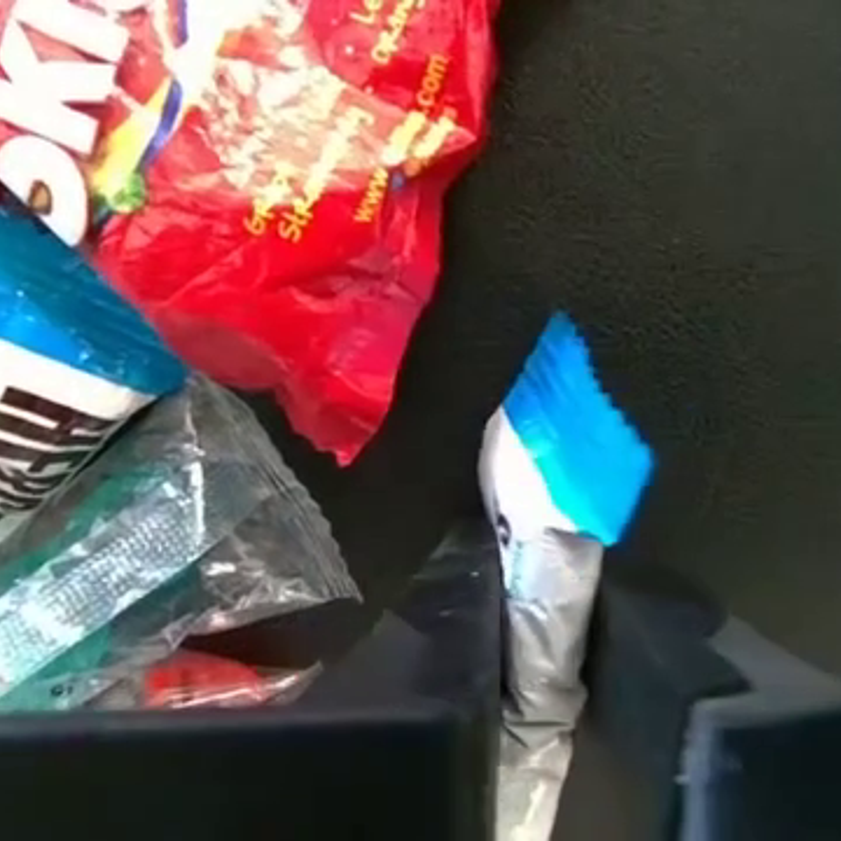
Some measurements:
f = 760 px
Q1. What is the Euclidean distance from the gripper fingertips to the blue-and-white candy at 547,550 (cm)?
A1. 2.6 cm

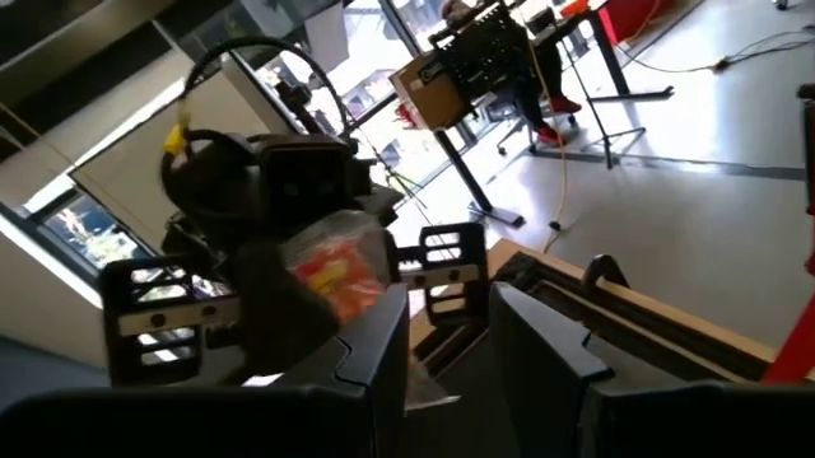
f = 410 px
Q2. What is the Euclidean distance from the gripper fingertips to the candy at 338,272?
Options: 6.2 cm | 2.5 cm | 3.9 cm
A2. 3.9 cm

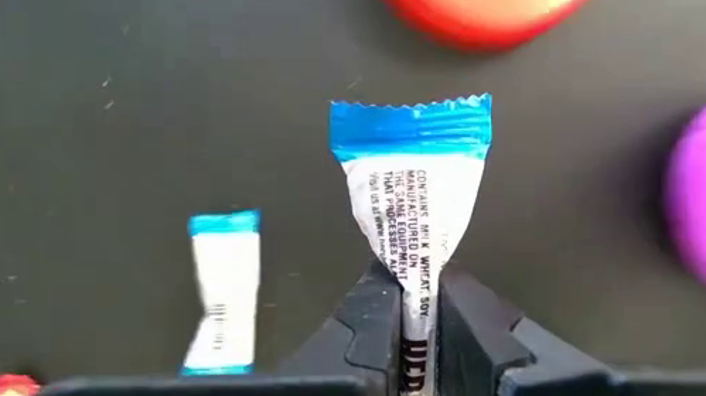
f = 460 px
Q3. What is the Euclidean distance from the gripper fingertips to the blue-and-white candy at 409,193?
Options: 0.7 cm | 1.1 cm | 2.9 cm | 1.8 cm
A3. 2.9 cm

